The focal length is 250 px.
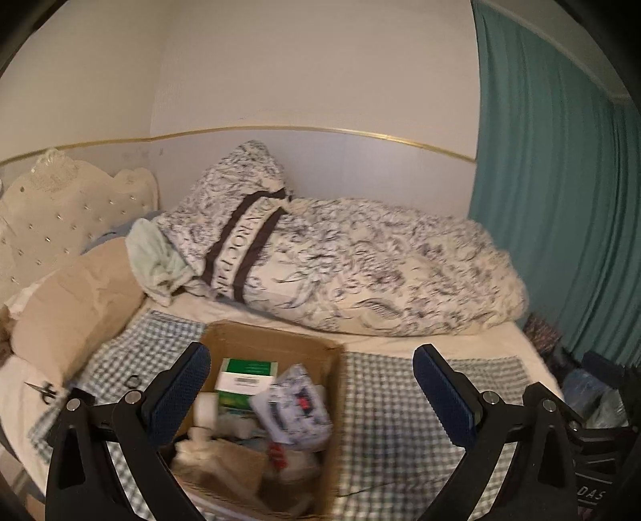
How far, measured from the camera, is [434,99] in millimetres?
928

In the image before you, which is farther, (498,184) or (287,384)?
(498,184)

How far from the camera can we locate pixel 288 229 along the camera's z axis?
66.0 cm

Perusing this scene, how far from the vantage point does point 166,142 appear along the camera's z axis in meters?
1.290

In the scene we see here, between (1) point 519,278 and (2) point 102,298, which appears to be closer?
(2) point 102,298

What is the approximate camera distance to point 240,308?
2.310 feet

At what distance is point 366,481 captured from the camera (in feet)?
0.915

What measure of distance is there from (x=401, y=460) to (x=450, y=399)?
37.2 cm

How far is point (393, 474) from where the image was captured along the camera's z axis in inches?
11.34

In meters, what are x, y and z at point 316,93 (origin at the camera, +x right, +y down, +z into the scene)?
(0.027, -0.956, 1.050)

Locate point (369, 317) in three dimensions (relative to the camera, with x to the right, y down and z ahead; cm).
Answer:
(14.4, 10.4, 59.4)

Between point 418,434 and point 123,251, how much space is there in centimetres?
92.6

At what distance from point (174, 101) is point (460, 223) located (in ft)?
5.957

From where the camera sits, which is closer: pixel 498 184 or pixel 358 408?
pixel 358 408

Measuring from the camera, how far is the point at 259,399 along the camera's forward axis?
32.8cm

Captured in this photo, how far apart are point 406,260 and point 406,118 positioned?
2.765 ft

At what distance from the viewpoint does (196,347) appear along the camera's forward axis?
96 millimetres

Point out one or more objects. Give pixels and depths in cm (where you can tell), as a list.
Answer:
- green-and-white carton (246,377): 37.6 cm
- rolled floral duvet (361,261): 64.2 cm
- gingham cloth (401,401): 43.5 cm
- teal curtain (561,200)
- tufted headboard (60,213)
- patterned packet (297,405): 30.2 cm
